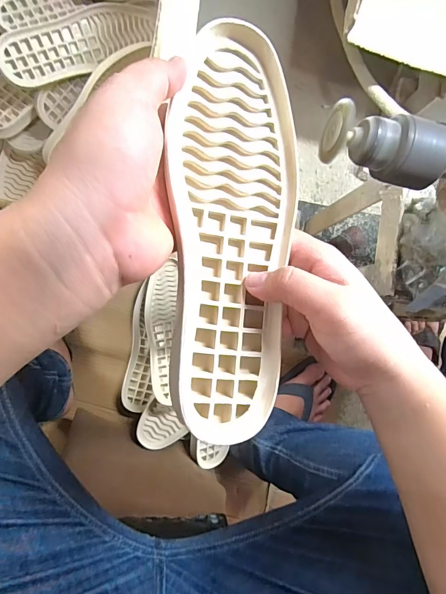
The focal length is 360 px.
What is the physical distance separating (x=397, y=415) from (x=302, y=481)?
1.047ft

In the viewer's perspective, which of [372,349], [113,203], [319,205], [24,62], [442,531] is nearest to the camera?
[113,203]

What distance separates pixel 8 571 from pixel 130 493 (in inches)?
13.12

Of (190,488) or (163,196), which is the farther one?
(190,488)

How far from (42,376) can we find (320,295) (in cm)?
46.4

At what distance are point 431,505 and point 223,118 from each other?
32.2cm

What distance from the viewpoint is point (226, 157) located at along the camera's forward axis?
26.4 cm

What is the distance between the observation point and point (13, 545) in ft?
0.94

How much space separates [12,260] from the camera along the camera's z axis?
16.4 centimetres

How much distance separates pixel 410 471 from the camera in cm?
27.0

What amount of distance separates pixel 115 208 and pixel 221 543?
1.254 feet

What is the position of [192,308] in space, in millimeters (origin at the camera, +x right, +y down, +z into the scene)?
(-21, 8, 244)

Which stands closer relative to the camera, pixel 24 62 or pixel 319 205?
pixel 24 62

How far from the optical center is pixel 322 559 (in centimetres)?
34.5

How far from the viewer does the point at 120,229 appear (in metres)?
0.18

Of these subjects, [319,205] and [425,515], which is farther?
[319,205]

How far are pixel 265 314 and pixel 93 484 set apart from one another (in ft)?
1.64

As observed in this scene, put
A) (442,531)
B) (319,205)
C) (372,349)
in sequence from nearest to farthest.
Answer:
(372,349) → (442,531) → (319,205)

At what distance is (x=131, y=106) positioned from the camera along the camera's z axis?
17.9 cm

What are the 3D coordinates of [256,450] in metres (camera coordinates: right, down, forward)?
(0.058, 0.267, 0.621)

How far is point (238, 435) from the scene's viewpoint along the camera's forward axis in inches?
9.73

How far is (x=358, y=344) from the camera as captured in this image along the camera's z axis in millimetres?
227

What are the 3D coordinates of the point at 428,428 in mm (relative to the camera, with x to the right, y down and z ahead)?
(140, 90, 244)
